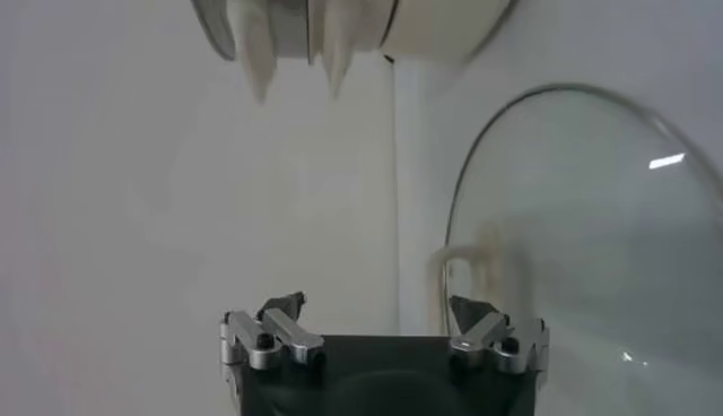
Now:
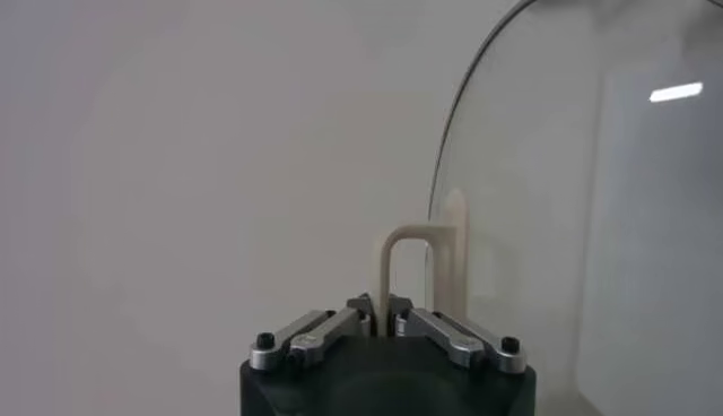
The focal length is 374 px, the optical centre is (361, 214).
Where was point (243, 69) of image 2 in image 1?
[43, 100]
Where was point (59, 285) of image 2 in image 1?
out of view
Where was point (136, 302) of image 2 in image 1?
out of view
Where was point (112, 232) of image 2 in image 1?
out of view
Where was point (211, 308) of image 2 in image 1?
[20, 354]
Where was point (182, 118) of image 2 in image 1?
out of view
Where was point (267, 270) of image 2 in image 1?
[83, 302]
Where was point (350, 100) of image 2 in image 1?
[158, 123]
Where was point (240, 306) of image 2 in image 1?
[54, 346]
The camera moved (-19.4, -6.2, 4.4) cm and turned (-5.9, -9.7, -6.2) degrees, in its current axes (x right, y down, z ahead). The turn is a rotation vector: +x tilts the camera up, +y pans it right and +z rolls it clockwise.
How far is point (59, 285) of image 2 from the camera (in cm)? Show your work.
Match in image 1: out of view, so can't triangulate
Estimated depth ≈ 68.8 cm
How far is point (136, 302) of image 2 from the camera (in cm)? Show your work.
Match in image 1: out of view, so can't triangulate
Estimated depth ≈ 67.6 cm
